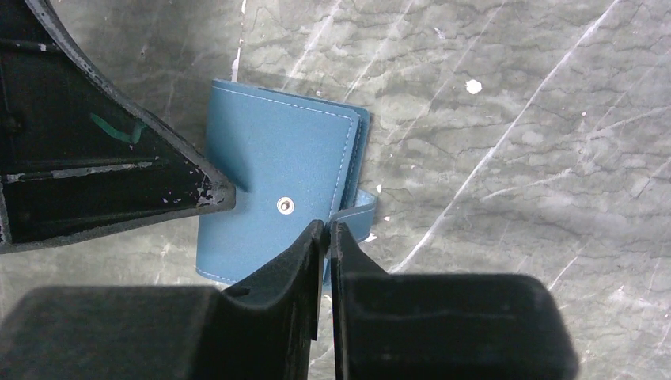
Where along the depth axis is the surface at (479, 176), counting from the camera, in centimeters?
Somewhere near 17.8 centimeters.
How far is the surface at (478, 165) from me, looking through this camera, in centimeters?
17.7 centimeters.
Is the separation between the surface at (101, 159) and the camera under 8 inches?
Yes.
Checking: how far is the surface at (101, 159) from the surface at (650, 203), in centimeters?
Roughly 25.3 centimeters in a straight line.
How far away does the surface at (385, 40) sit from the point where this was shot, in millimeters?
Looks like 163 millimeters.
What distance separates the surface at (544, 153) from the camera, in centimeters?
17.3 centimeters, roughly.
